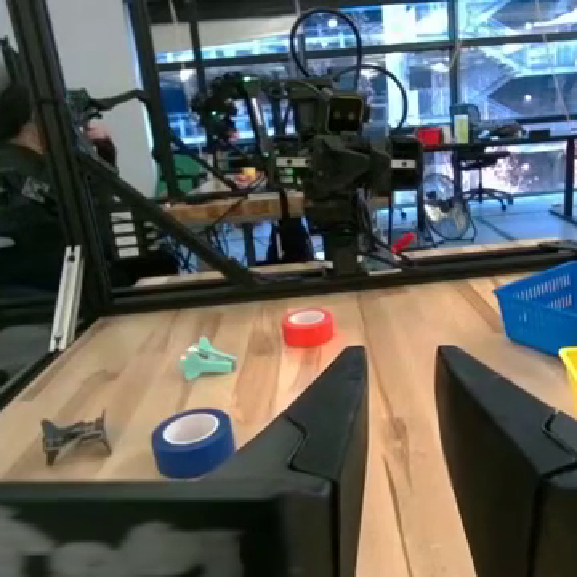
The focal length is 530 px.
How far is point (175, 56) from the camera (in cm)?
365.0
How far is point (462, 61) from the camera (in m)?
3.972
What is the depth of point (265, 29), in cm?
368.2
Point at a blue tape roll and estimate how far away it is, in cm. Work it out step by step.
Location: (193, 438)
Endpoints: (155, 453), (231, 434)
Size in pixels = √((231 − 155)² + (453 − 434)²) = 78 px
Actual size ≈ 5.7 cm
Distance = focal length × actual size ÷ size in pixels = 530 × 5.7 ÷ 78 = 38.7 cm
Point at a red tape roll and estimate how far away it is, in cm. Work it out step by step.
Location: (310, 321)
Endpoints: (282, 327), (332, 327)
Size in pixels = 332 − 282 = 50 px
Actual size ≈ 5.6 cm
Distance = focal length × actual size ÷ size in pixels = 530 × 5.6 ÷ 50 = 59.4 cm
